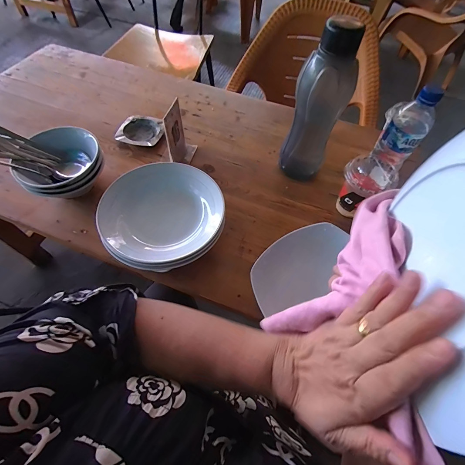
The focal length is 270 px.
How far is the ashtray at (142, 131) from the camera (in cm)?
66.7
